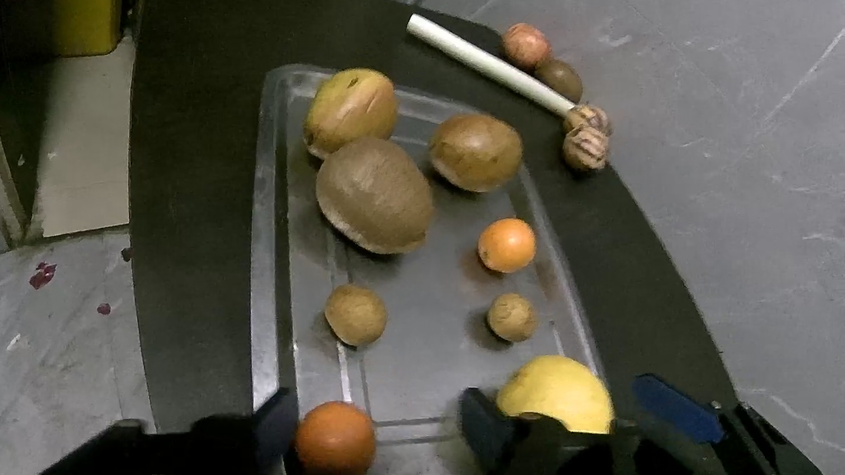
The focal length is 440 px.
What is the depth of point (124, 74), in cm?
116.5
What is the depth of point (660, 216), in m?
0.40
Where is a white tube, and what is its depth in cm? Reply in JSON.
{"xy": [489, 63], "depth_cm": 40.3}
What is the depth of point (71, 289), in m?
0.83
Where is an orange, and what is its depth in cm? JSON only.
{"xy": [336, 441], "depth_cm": 14.8}
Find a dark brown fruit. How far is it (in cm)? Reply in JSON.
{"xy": [560, 79], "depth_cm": 42.7}
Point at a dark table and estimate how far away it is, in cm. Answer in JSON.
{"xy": [185, 178], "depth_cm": 22.0}
